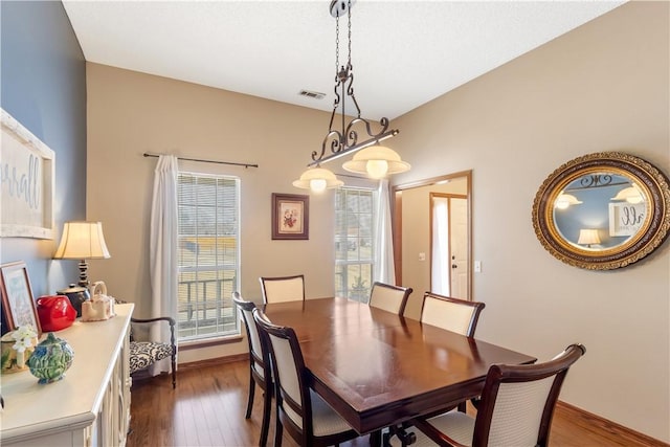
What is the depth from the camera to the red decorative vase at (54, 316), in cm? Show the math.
Edges: (37, 313), (76, 313)
Physical size across the line of sight ≈ 19.9 cm
Size in pixels = 76 - 37 = 39 px
Focal length ≈ 340 px
Depth = focal length × physical size / size in pixels = 340 × 19.9 / 39 = 173.5 cm
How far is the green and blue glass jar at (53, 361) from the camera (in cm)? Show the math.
Edges: (65, 340), (38, 382)
Physical size across the line of sight ≈ 16.5 cm
Size in pixels = √((65 - 38)² + (382 - 340)²) = 50 px
Depth = focal length × physical size / size in pixels = 340 × 16.5 / 50 = 112.2 cm
